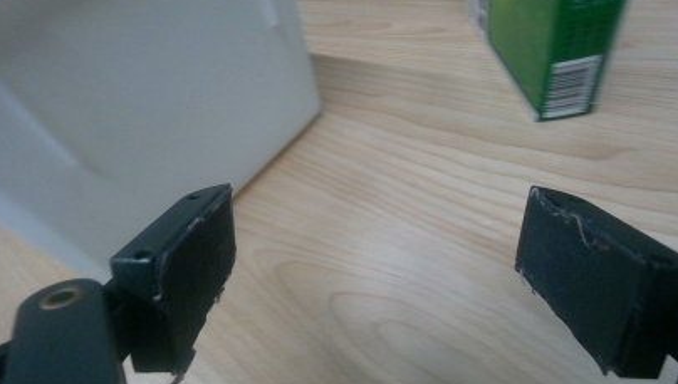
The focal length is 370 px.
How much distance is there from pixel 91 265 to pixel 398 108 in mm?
176

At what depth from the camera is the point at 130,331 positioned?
0.065 m

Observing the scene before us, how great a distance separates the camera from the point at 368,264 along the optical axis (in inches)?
6.04

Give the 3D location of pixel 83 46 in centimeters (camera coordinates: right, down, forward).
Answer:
(-8.3, -4.8, 11.7)

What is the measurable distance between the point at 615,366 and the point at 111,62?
0.162 m

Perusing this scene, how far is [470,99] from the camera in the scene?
0.215m

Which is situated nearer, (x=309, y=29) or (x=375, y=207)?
(x=375, y=207)

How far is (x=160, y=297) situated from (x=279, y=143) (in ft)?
0.500

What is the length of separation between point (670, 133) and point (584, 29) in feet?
0.215

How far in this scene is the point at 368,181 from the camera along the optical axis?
0.611 feet

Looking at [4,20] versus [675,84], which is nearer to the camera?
[4,20]

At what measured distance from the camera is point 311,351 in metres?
0.133

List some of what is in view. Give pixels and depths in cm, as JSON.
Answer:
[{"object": "box", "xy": [556, 46], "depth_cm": 15.9}]

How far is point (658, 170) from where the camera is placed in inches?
6.07

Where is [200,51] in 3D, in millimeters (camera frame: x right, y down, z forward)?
(-58, -59, 152)

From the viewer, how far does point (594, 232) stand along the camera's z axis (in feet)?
0.228

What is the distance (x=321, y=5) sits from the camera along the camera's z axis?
374 mm
